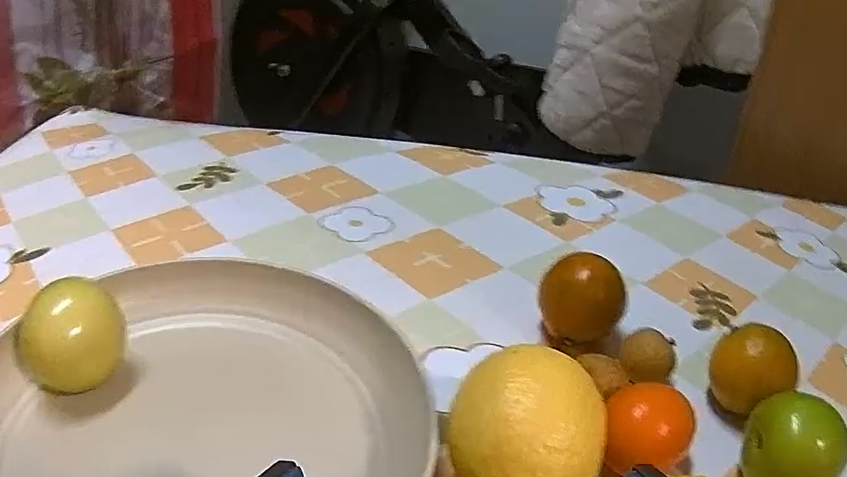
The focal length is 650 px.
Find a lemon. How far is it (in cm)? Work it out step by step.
Pixel: (527, 421)
Edge pixels: (447, 433), (604, 433)
Size in pixels = 604 - 447 = 157 px
Physical size ~ 5.4 cm
Distance = focal length * physical size / size in pixels = 650 * 5.4 / 157 = 22.4 cm
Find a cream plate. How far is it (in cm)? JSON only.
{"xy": [247, 366], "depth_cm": 26.6}
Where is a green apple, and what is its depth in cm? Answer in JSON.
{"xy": [797, 433], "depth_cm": 22.6}
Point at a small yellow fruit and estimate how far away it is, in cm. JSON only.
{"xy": [68, 339], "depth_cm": 22.1}
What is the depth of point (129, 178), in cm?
40.5
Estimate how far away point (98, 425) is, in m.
0.229
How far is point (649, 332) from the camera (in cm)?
29.1
